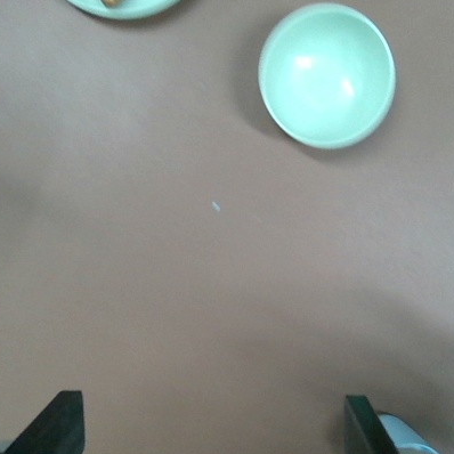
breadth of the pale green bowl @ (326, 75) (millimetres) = 137
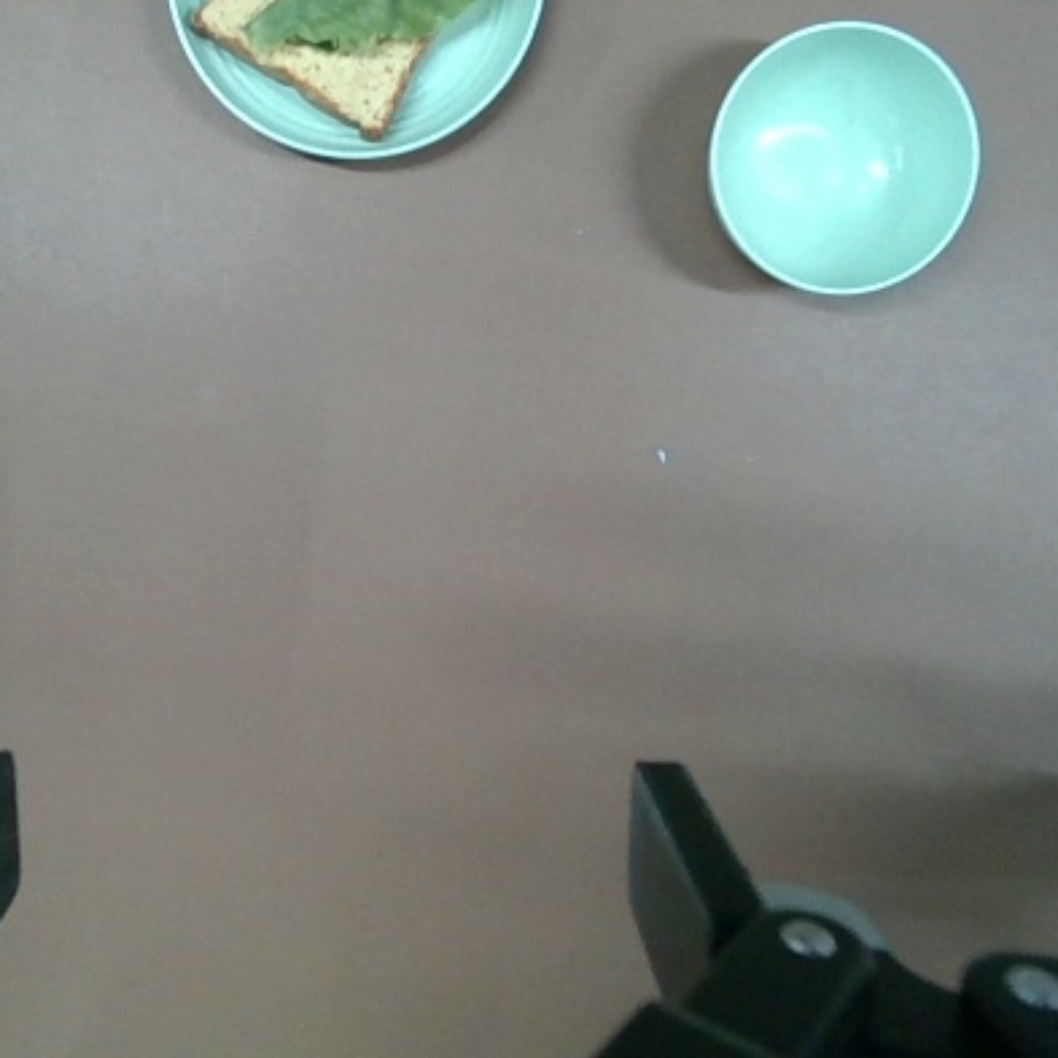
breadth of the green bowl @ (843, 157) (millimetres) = 133
